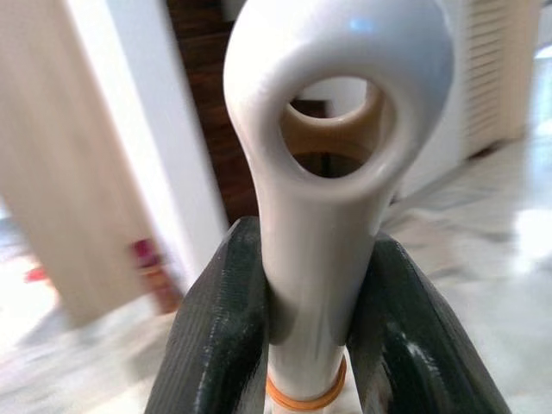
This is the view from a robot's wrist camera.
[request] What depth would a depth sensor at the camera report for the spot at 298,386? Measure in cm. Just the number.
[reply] 9.1
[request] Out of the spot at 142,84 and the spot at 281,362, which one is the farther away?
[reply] spot at 142,84
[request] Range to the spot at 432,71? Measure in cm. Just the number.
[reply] 6.2
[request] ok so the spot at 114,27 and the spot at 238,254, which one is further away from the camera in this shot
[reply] spot at 114,27
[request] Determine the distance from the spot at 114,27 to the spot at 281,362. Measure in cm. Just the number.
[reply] 96.4
